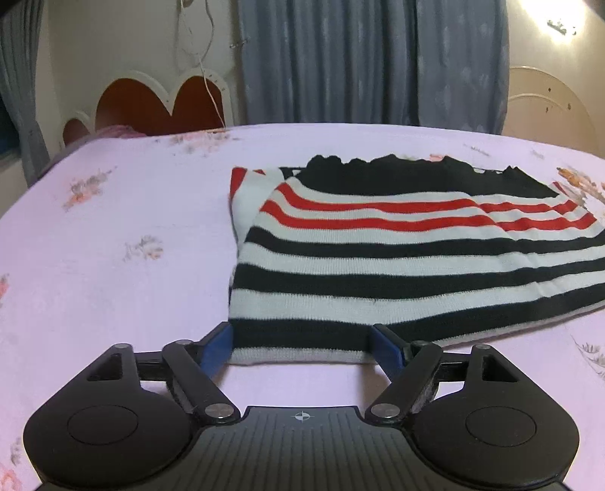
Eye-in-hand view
**Question:** Where along the depth axis is the heart-shaped red headboard @ (151, 105), counting from the camera, in cm?
**Answer:** 133.1 centimetres.

**Question:** I need to know if the spot at pixel (183, 94) is closer than 80 centimetres to the camera. (yes/no)
**Answer:** No.

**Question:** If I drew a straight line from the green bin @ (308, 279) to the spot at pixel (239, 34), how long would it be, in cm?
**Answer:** I can't see the green bin here.

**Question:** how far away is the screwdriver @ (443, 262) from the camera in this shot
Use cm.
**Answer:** I can't tell, because I don't see any screwdriver.

**Question:** Nearer to camera: the spot at pixel (323, 111), or the pink bedsheet @ (114, 264)?
**Answer:** The pink bedsheet @ (114, 264).

